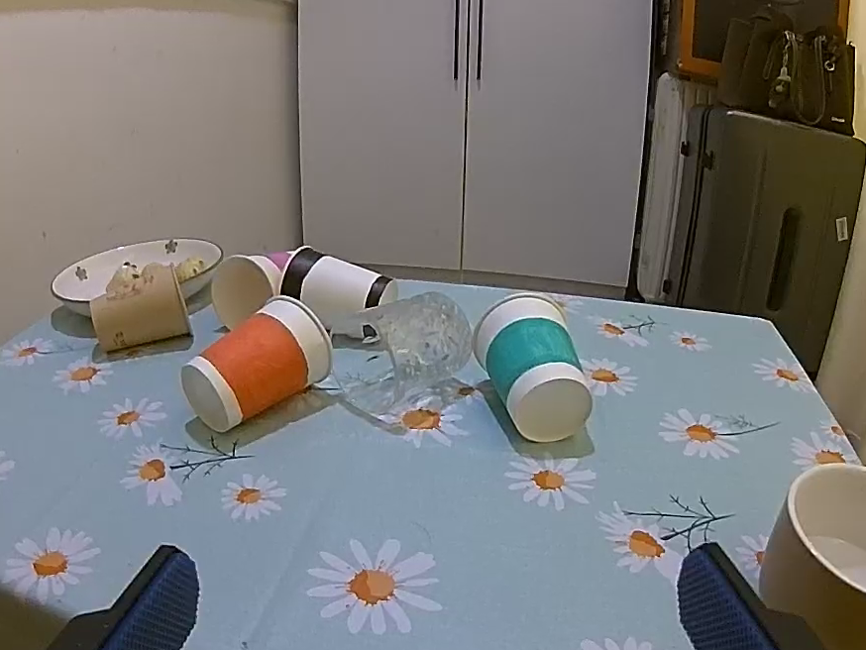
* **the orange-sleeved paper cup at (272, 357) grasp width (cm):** 6.0
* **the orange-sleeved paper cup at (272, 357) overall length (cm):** 10.9
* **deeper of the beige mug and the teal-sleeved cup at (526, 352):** teal-sleeved cup
